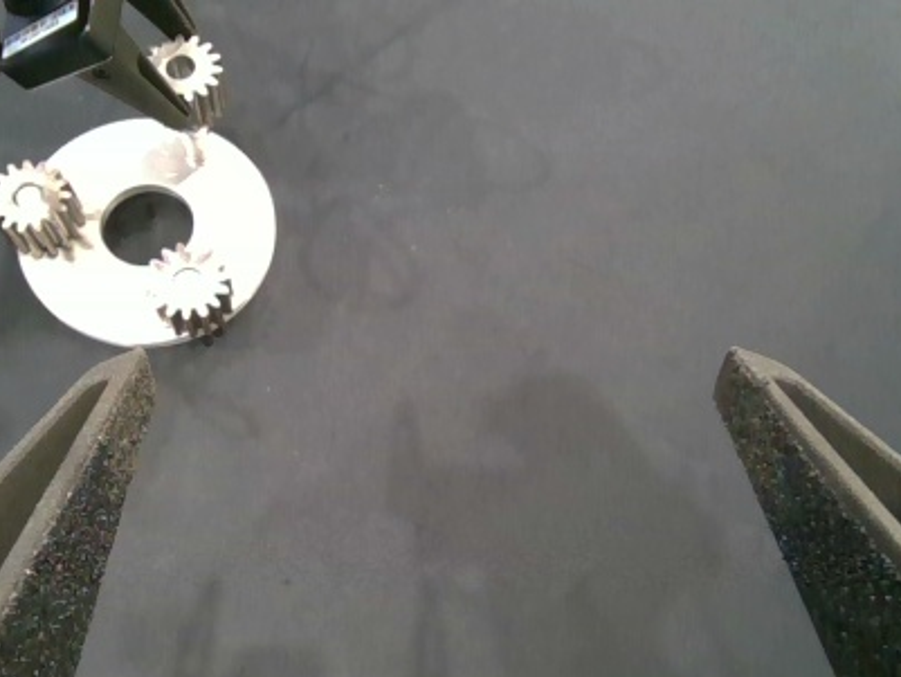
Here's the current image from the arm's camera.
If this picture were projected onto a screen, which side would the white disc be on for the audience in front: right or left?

Left

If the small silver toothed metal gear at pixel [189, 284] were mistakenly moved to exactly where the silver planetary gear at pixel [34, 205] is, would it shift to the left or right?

Left

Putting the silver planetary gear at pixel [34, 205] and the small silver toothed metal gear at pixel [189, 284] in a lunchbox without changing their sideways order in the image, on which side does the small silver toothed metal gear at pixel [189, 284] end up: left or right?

Right

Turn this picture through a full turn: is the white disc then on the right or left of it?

Left

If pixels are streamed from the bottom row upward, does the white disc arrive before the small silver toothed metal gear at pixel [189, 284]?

No

